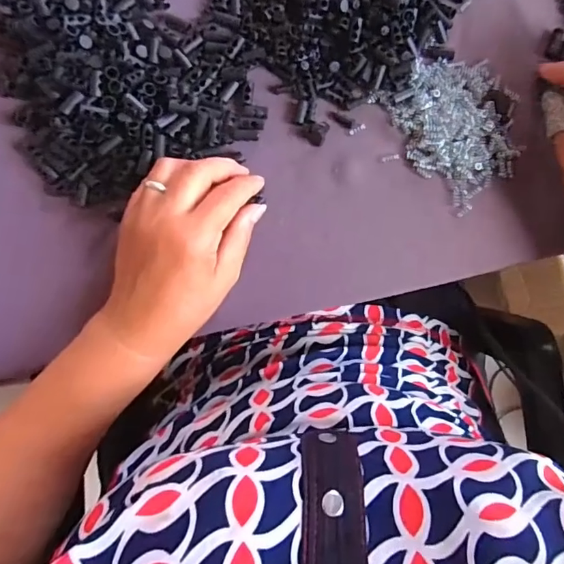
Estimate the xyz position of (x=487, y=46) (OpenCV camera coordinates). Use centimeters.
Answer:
(16.8, -19.3, 34.2)

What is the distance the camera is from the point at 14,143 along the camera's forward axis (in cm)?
35.4

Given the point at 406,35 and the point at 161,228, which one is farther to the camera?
the point at 406,35

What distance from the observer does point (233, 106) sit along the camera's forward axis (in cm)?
34.8

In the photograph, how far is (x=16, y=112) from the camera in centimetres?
34.9

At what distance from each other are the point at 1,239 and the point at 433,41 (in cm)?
35.4

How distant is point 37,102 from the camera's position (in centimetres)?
33.8

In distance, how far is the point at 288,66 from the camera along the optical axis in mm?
341

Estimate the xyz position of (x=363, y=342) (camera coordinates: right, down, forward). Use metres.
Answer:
(0.069, 0.049, 0.386)

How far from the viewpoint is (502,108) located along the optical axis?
340 mm

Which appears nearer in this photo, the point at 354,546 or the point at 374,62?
the point at 354,546

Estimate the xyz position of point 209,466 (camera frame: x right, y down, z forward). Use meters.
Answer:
(-0.033, 0.088, 0.242)

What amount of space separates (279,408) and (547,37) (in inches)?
14.11

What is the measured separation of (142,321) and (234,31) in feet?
0.74

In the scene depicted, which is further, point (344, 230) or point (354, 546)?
point (344, 230)

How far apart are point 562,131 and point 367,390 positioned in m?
0.23

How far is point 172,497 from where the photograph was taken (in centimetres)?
22.9

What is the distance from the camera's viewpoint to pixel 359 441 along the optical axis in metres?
0.26

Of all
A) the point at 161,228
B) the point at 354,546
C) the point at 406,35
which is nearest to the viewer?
the point at 354,546

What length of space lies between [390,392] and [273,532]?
0.14m

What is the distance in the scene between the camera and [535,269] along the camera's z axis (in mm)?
640

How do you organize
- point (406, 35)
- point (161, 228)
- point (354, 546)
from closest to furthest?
point (354, 546) < point (161, 228) < point (406, 35)

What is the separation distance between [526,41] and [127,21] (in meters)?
0.31
